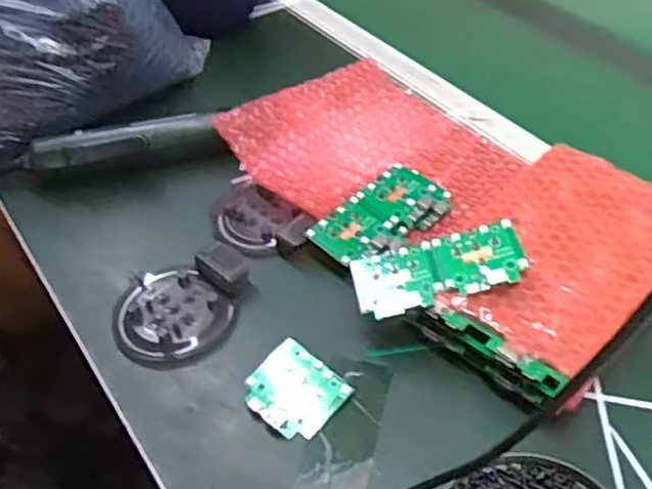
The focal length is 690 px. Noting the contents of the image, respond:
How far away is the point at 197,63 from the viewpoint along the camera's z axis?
0.783 m

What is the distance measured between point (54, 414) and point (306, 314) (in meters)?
0.702

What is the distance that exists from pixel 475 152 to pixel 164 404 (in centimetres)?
34.7

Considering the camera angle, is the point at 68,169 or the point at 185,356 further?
the point at 68,169

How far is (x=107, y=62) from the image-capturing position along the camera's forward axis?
2.124 feet

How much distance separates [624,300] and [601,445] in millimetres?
95

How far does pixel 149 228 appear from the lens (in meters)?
0.628

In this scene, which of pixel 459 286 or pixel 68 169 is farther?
pixel 68 169

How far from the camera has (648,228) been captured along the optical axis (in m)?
0.492

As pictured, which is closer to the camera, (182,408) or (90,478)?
(182,408)

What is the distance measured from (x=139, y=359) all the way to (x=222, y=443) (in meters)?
0.088

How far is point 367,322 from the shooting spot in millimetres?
501

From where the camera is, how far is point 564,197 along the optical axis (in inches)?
20.49

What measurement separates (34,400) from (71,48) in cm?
62.7

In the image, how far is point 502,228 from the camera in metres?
0.485

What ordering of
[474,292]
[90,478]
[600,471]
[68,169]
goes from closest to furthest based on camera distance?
[600,471], [474,292], [68,169], [90,478]

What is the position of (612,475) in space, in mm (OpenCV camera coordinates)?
(172, 138, 410)

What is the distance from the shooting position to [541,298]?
1.492 ft

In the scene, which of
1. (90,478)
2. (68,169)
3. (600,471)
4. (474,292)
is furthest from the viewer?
(90,478)

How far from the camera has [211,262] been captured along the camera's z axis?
1.768 ft

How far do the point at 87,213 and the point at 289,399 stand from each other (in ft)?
0.871

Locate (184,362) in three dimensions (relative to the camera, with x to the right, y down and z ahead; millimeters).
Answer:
(-100, 83, 503)

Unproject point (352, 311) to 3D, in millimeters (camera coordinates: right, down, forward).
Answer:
(20, 48, 508)
